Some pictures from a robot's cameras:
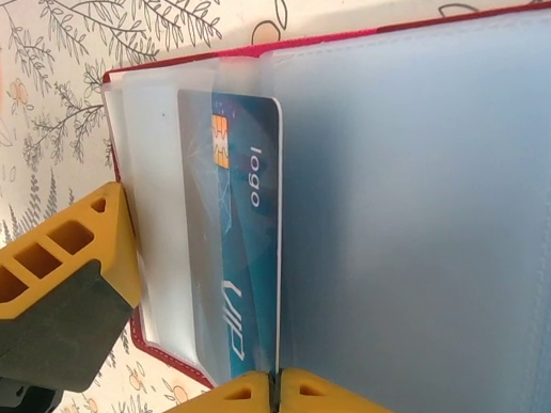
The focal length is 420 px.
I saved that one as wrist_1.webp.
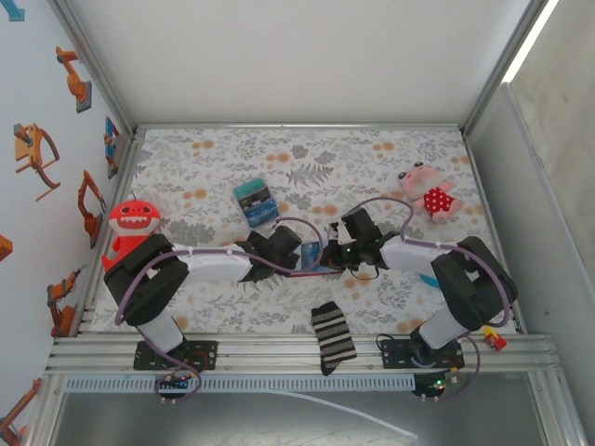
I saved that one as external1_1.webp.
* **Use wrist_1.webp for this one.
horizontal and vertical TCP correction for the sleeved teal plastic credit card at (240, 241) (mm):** left: 8 and up: 29
